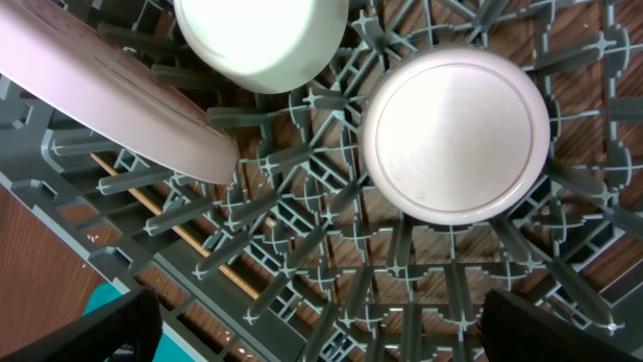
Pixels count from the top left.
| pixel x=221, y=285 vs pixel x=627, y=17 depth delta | 10.3 cm |
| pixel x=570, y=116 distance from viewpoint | 23.2 cm |
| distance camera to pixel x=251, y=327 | 30.6 cm |
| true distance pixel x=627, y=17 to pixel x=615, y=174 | 10.3 cm |
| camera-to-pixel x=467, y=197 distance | 18.8 cm |
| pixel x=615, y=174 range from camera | 22.4 cm |
